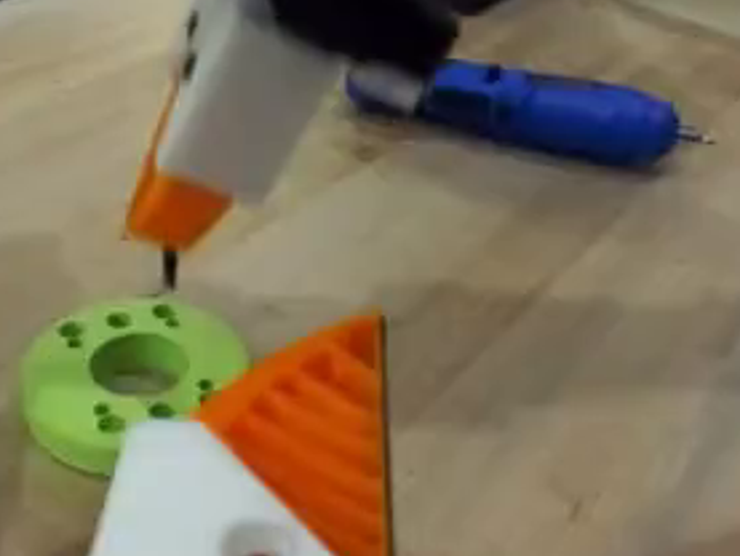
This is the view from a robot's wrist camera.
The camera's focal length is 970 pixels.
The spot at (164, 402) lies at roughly 37 cm from the camera.
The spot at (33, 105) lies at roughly 59 cm from the camera.
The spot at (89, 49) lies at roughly 66 cm from the camera.
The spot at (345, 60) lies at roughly 26 cm from the camera.
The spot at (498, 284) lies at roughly 50 cm from the camera.
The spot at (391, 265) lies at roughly 50 cm from the camera.
